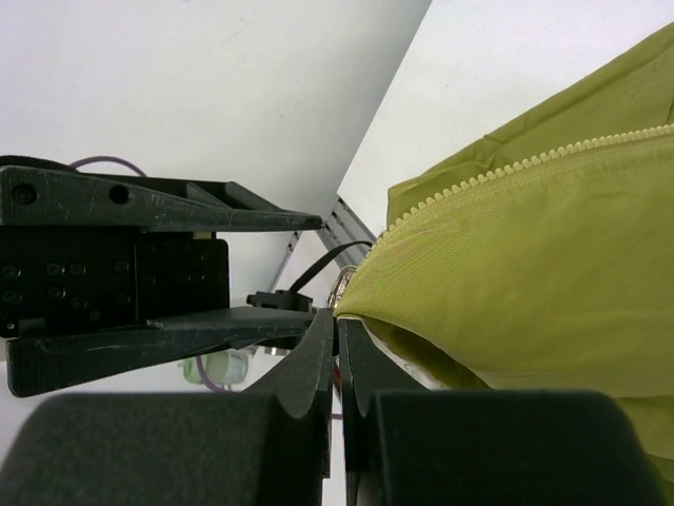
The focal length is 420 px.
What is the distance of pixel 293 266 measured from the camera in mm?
847

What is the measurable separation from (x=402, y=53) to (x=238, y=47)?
0.996 ft

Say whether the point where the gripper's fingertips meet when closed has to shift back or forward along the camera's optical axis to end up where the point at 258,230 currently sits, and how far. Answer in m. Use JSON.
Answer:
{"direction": "forward", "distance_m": 0.029}

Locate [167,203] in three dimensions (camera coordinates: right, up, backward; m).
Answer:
(-0.073, 0.022, -0.171)

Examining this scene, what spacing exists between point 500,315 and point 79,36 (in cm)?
71.4

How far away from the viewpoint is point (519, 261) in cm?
15.5

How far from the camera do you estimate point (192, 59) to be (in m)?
0.662

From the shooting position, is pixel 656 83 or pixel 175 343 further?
pixel 656 83

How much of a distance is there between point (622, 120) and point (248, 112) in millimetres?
582

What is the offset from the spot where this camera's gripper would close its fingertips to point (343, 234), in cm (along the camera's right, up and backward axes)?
(0.1, 6.3, -59.0)

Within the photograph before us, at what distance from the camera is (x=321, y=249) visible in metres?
0.761

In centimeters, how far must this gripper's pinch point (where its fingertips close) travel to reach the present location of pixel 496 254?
6.3

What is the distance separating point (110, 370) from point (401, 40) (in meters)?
0.771

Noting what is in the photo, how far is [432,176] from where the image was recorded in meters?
0.487

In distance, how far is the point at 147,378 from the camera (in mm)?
907

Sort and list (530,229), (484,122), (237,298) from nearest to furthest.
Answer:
(530,229)
(484,122)
(237,298)

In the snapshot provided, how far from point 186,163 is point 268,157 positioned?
0.147m

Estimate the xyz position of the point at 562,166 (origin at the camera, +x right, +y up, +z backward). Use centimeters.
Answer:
(8.0, 3.4, -15.0)

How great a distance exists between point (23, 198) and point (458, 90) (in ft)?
1.719

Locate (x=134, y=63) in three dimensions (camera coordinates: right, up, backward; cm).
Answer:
(-32.7, 30.2, -63.7)

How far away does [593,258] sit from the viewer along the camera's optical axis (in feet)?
0.515

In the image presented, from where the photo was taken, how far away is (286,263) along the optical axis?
0.886 metres

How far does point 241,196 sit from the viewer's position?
0.213 meters

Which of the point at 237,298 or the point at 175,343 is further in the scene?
the point at 237,298

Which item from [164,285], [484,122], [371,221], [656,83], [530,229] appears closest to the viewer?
[530,229]

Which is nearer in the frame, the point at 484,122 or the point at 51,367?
the point at 51,367

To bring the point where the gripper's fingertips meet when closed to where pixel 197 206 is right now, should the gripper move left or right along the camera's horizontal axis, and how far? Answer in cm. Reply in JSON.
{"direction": "left", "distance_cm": 5.9}
